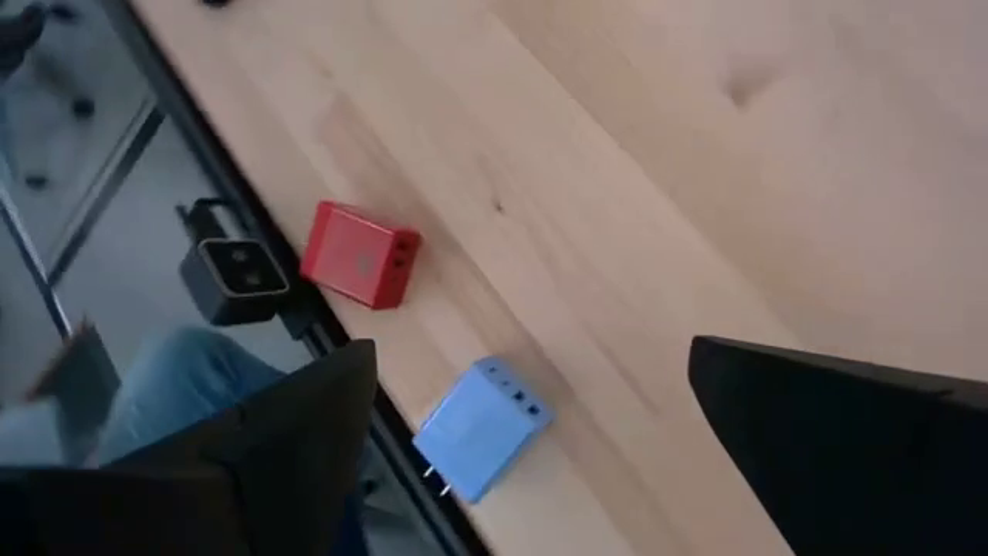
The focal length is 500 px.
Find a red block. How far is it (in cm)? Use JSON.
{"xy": [360, 254], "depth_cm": 27.0}
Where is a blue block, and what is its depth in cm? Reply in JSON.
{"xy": [482, 428], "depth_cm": 24.1}
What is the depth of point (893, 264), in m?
0.195
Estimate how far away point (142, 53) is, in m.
0.385
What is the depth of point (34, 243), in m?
1.683
